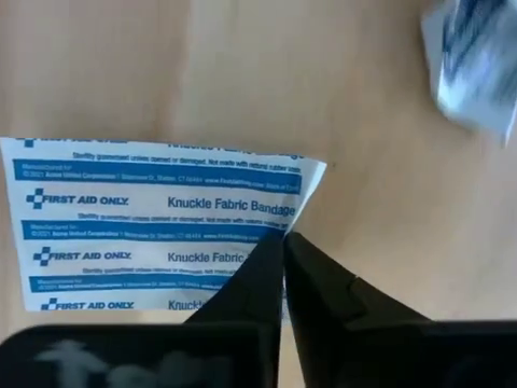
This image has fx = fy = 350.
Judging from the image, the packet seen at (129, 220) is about 0.077 meters long.
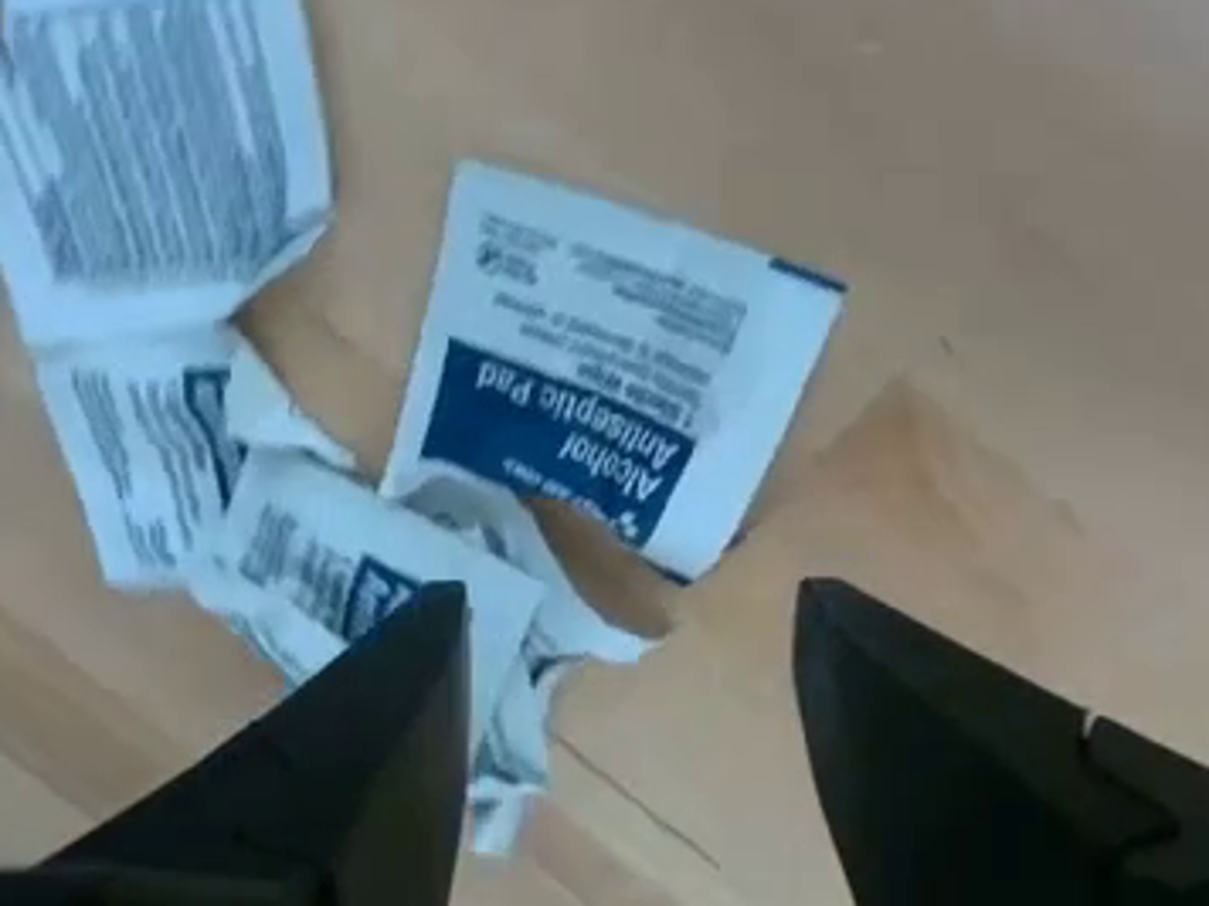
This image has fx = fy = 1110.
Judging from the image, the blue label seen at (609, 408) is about 0.034 meters long.
